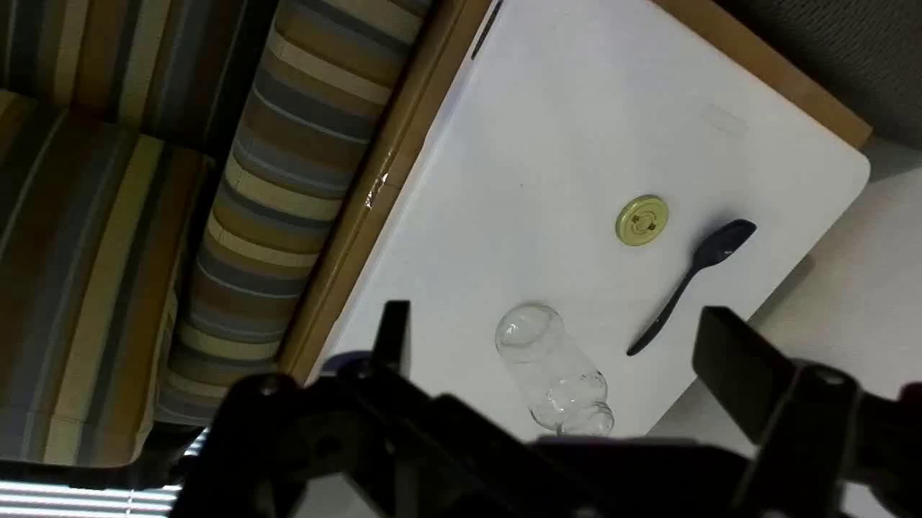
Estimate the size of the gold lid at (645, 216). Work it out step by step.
Real size ≈ 6.7 cm
Edge pixels: (621, 241), (662, 200)
Apparent size = √((662 − 621)² + (241 − 200)²) = 58 px
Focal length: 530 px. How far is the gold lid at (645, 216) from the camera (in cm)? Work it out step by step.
Depth = focal length × real size / apparent size = 530 × 6.7 / 58 = 61.2 cm
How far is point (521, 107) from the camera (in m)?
0.52
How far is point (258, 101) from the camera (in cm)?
52.0
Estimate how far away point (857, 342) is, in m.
0.91
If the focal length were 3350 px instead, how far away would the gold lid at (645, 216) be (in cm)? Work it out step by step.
Depth = focal length × real size / apparent size = 3350 × 6.7 / 58 = 387.0 cm
